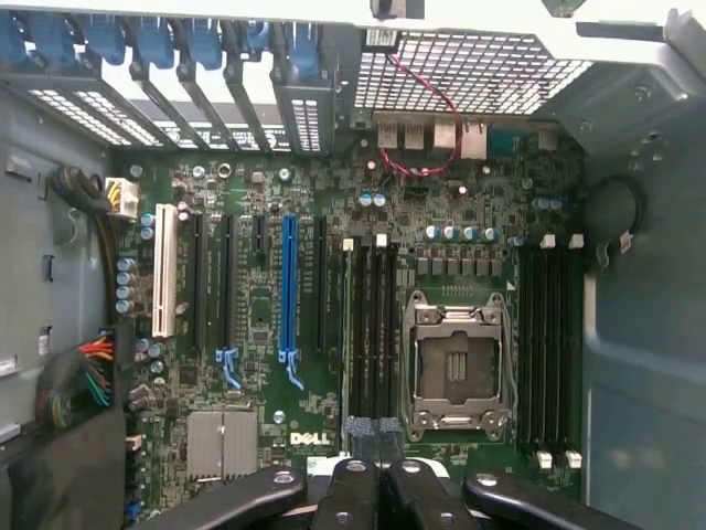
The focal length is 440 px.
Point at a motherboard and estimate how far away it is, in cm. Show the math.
Position in the image: (302, 347)
Edge pixels: (136, 331), (575, 312)
Size in pixels = sqrt((575 - 136)**2 + (331 - 312)**2) = 439 px
Physical size ~ 30.4 cm
Depth = focal length * physical size / size in pixels = 440 * 30.4 / 439 = 30.5 cm
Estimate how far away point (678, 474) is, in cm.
22.4
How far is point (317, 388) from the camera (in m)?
0.298
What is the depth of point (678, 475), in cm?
22.4
